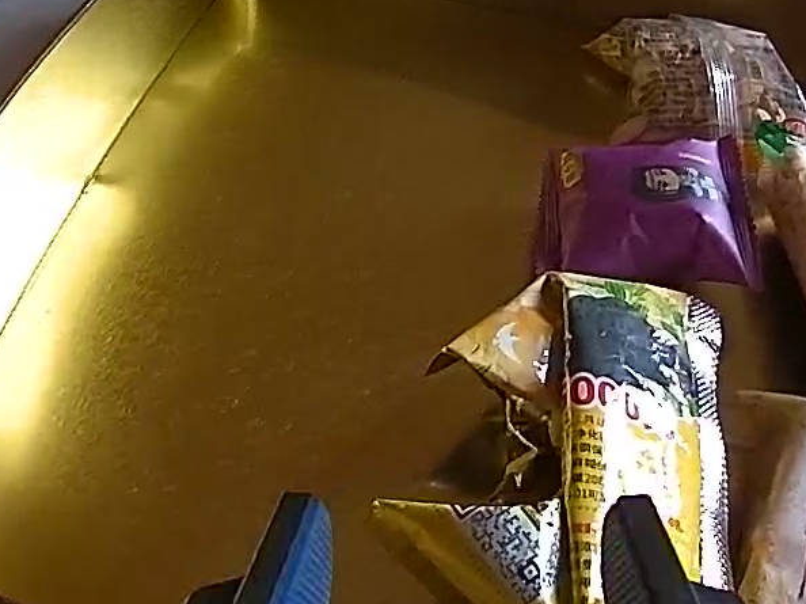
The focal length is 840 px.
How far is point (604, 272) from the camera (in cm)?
21.3
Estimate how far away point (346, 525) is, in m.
0.187
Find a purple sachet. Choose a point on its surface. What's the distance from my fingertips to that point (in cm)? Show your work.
Where the fingertips would meet: pixel (463, 510), depth ≈ 13.1 cm
Purple sachet: pixel (637, 211), depth ≈ 21.7 cm
Ahead = object depth - fingertip depth = 21.7 - 13.1 = 8.6 cm
Right of the fingertips ≈ 4.6 cm
Down from the fingertips ≈ -5.6 cm
Straight-line distance = sqrt(ahead^2 + right^2 + down^2) = sqrt(8.6^2 + 4.6^2 + (-5.6)^2) = 11.2 cm
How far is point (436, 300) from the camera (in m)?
0.229
